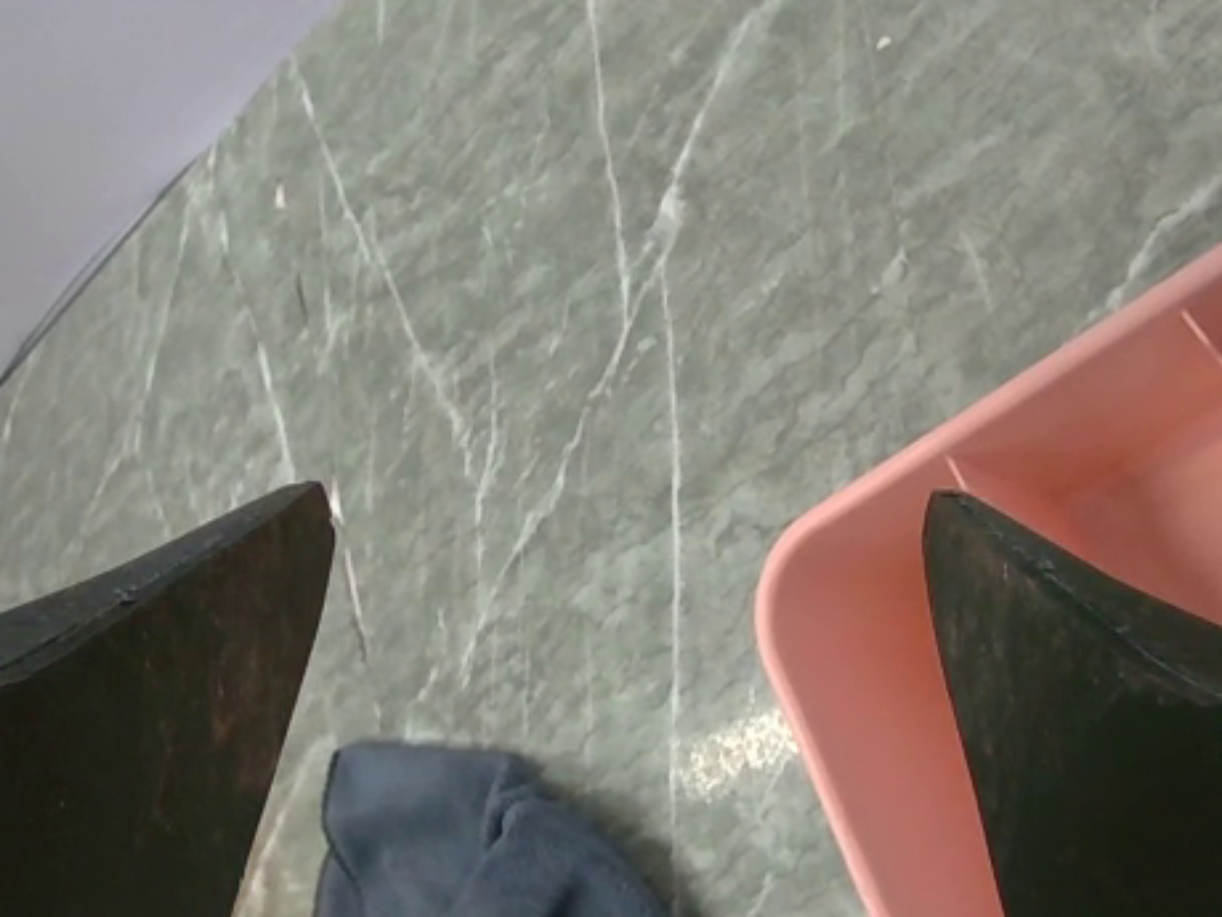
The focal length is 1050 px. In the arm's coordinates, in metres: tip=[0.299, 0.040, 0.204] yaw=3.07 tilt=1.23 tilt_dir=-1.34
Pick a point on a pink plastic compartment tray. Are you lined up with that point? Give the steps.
Pink plastic compartment tray: pixel (1172, 471)
Spot straight below the gripper: (1082, 581)
Offset right in the picture ~ 0.028 m
Offset up in the picture ~ 0.029 m
Picture right, in the arm's axes = (cos(yaw), sin(yaw)) = (cos(3.07), sin(3.07)) = (-0.997, 0.072)
Picture up, in the arm's axes = (-sin(yaw), cos(yaw)) = (-0.072, -0.997)
Move = offset right * picture right + offset up * picture up = 0.028 * (-0.997, 0.072) + 0.029 * (-0.072, -0.997) = (-0.030, -0.027) m
New position = tip + move = (0.299, 0.040) + (-0.030, -0.027) = (0.269, 0.013) m
Length of the move = sqrt((-0.030)**2 + (-0.027)**2) = 0.040 m
Lined up (within 0.02 m)? 0.040 >= 0.02, so no
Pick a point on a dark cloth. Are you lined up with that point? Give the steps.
Dark cloth: pixel (474, 907)
Spot straight below the gripper: (1082, 581)
Offset right in the picture ~ -0.203 m
Offset up in the picture ~ -0.108 m
Picture right, in the arm's axes = (cos(yaw), sin(yaw)) = (cos(3.07), sin(3.07)) = (-0.997, 0.072)
Picture up, in the arm's axes = (-sin(yaw), cos(yaw)) = (-0.072, -0.997)
Move = offset right * picture right + offset up * picture up = -0.203 * (-0.997, 0.072) + (-0.108) * (-0.072, -0.997) = (0.210, 0.093) m
New position = tip + move = (0.299, 0.040) + (0.210, 0.093) = (0.509, 0.133) m
Length of the move = sqrt(0.210**2 + 0.093**2) = 0.230 m
Lined up (within 0.02 m)? 0.230 >= 0.02, so no
